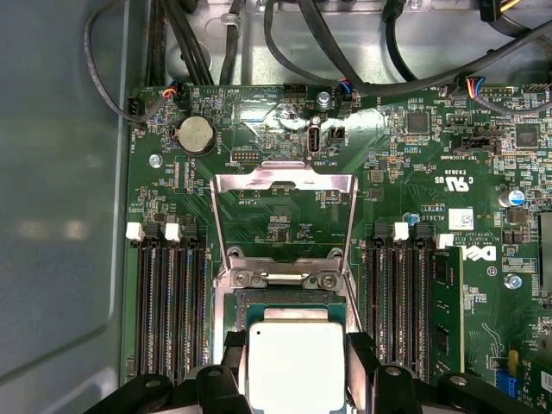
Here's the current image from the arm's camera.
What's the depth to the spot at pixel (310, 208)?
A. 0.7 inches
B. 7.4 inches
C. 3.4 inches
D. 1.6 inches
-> B
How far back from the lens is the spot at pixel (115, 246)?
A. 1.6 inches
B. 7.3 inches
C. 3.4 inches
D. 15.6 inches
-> B
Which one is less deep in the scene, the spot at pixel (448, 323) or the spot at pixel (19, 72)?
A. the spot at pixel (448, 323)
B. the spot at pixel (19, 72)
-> B
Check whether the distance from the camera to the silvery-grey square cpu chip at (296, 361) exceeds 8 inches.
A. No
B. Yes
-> A
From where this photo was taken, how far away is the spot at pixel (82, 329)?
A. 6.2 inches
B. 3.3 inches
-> A
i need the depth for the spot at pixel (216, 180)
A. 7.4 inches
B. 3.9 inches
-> A
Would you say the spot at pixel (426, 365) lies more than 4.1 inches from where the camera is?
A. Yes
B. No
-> A
